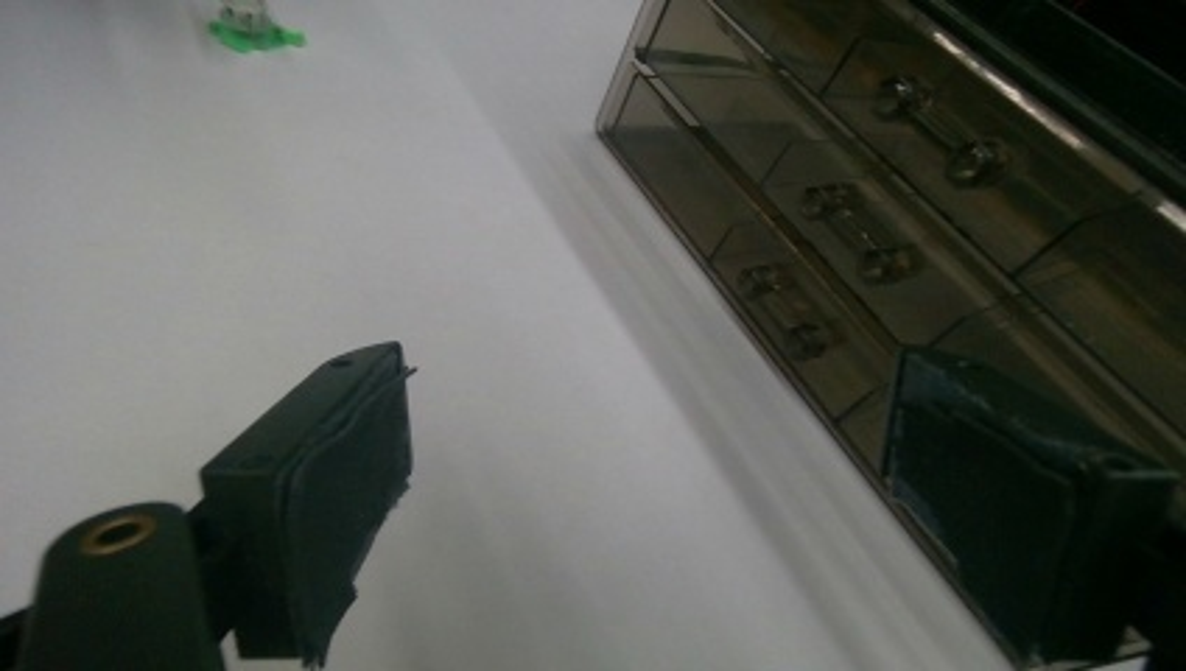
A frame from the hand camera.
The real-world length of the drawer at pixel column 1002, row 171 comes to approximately 7 cm.
